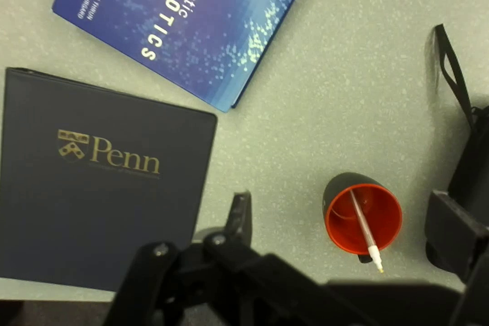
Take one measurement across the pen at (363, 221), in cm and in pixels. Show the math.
Real size ≈ 10.1 cm
Opposite edges: (354, 194), (381, 273)
Size in pixels = sqrt((381 - 354)^2 + (273 - 194)^2) = 83 px
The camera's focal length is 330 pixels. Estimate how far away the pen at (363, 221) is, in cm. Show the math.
Distance = focal length * real size / size in pixels = 330 * 10.1 / 83 = 40.2 cm
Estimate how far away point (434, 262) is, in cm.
45.5
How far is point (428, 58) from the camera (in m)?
0.427
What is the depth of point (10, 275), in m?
0.474
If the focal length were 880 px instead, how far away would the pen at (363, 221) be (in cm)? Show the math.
Distance = focal length * real size / size in pixels = 880 * 10.1 / 83 = 107.1 cm
